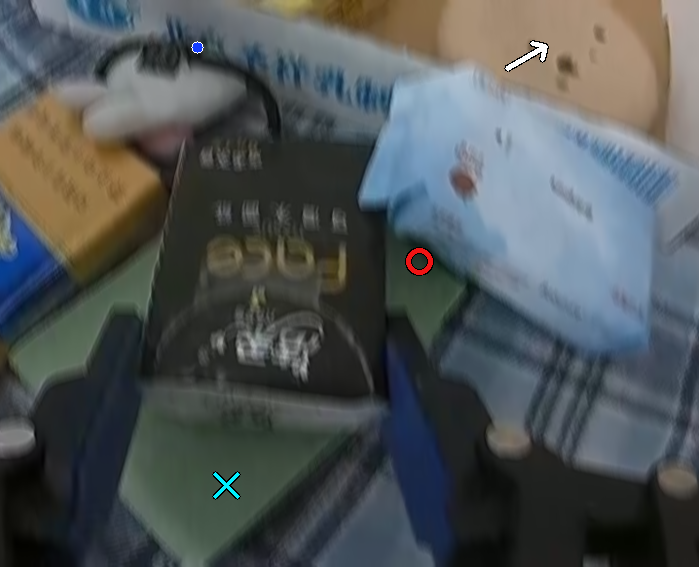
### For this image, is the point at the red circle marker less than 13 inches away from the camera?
Yes

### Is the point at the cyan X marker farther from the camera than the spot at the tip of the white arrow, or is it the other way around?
Of the point at the cyan X marker and the spot at the tip of the white arrow, the camera is farther from the spot at the tip of the white arrow.

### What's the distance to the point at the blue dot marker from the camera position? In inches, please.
Judging by eye, the point at the blue dot marker is 6.3 inches from the camera.

